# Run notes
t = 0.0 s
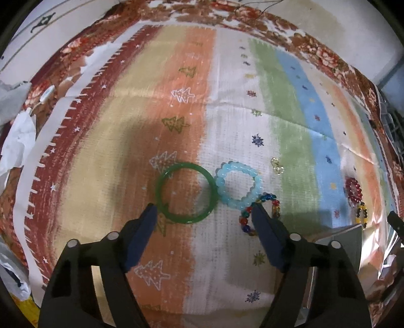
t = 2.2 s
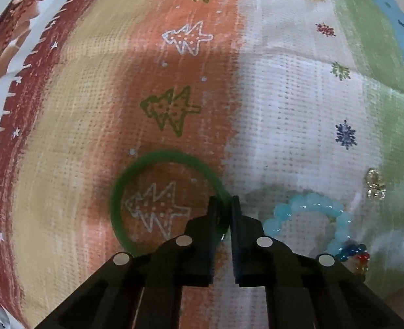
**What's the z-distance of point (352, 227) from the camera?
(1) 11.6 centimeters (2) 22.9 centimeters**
(1) 11.6 centimeters

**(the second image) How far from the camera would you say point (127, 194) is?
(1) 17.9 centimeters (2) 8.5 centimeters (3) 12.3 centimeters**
(3) 12.3 centimeters

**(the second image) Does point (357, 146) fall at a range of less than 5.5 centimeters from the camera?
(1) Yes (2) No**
(2) No

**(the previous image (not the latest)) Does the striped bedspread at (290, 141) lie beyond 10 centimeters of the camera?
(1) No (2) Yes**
(2) Yes

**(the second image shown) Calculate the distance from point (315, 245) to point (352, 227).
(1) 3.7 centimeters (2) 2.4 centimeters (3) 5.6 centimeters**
(1) 3.7 centimeters

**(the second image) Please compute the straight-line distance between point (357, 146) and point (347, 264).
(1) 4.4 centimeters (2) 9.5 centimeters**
(2) 9.5 centimeters

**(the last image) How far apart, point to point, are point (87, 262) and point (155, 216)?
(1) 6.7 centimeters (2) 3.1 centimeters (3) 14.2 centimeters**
(1) 6.7 centimeters

